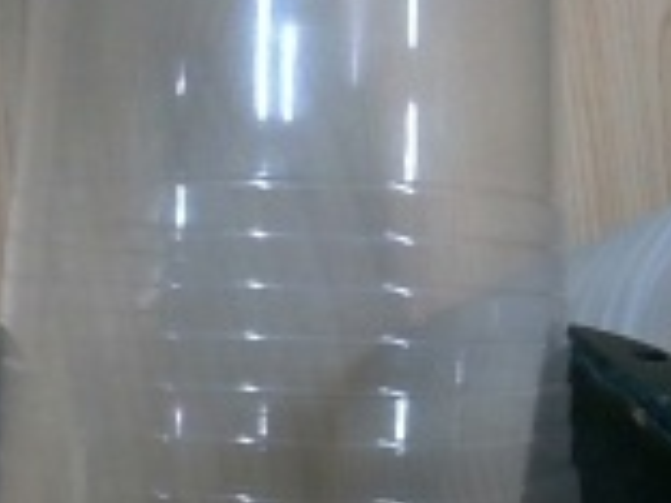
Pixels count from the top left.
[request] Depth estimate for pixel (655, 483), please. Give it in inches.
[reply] Maybe 3.2 in.
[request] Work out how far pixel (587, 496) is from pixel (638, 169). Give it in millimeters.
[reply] They're about 183 mm apart.
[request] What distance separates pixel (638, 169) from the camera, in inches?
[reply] Approximately 10.3 in.
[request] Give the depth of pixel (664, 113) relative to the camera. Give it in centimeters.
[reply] Depth: 27.0 cm.
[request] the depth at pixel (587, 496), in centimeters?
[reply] Roughly 9.2 cm from the viewpoint.
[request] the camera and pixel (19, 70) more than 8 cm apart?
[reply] Yes
